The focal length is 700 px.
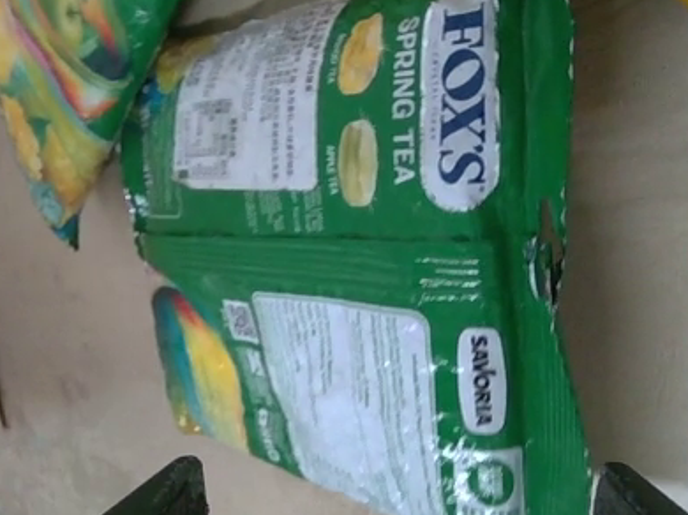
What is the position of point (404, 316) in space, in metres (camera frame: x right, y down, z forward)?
(0.013, 0.012, 0.143)

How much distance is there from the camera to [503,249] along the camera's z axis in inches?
5.08

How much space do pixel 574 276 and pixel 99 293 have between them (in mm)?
221

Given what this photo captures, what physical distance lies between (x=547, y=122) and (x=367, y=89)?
4.1 cm

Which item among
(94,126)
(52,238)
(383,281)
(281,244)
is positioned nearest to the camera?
(383,281)

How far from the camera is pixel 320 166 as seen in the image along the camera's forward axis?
6.10 inches

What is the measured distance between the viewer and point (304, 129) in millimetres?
156

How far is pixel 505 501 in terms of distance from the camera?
135 millimetres

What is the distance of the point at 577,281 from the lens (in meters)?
0.149

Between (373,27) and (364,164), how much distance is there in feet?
0.094

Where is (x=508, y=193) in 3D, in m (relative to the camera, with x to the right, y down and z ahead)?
(0.031, -0.012, 0.127)

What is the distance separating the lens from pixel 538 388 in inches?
5.00

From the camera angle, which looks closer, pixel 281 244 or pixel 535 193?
pixel 535 193

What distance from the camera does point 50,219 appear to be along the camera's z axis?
0.258 metres

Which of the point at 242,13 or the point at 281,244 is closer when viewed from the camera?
the point at 281,244

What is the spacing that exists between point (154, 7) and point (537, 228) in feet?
0.408

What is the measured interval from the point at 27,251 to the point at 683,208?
1.019ft

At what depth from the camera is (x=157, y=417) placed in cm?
29.5

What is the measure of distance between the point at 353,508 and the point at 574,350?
0.100m

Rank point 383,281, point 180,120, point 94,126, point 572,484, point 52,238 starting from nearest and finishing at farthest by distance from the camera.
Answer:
point 572,484 → point 383,281 → point 180,120 → point 94,126 → point 52,238

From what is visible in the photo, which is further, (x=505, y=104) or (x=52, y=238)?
(x=52, y=238)

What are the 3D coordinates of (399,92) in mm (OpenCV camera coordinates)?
(11, -33, 138)

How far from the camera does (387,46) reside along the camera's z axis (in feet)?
0.462
